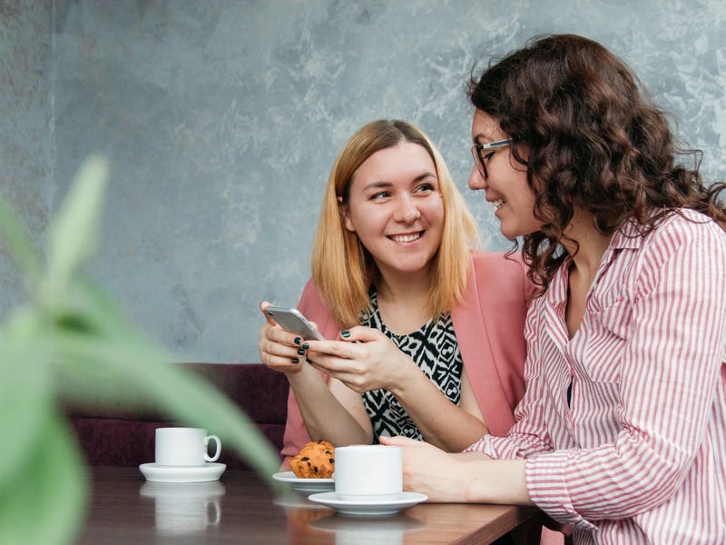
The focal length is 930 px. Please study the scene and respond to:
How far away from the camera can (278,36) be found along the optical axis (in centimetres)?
306

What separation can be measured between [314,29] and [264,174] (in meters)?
0.50

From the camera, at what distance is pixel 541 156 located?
1.33 m

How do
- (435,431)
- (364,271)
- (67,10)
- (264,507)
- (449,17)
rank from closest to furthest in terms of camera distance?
1. (264,507)
2. (435,431)
3. (364,271)
4. (449,17)
5. (67,10)

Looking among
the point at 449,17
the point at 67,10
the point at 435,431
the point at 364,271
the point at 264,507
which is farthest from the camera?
the point at 67,10

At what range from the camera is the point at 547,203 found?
1337mm

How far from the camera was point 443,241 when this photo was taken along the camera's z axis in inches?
74.2

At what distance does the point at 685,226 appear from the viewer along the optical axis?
118 cm

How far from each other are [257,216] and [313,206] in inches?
8.2

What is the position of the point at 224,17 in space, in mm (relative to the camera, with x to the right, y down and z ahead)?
(-469, -862, 3139)

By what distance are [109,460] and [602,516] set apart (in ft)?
5.34

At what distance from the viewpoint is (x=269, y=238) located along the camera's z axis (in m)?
3.05

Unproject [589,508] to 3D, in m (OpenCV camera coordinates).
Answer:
(0.28, 0.30, 1.17)

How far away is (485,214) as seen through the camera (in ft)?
9.16

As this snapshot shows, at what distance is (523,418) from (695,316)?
48cm

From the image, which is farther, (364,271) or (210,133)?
(210,133)

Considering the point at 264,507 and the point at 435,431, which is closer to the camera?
the point at 264,507

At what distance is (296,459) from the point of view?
4.38ft

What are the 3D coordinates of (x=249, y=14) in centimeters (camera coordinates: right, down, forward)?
(-38, -86, 310)

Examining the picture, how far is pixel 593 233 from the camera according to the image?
54.0 inches

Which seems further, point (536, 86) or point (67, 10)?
point (67, 10)

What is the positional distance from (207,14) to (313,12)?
0.40 meters

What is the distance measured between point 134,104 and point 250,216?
23.2 inches
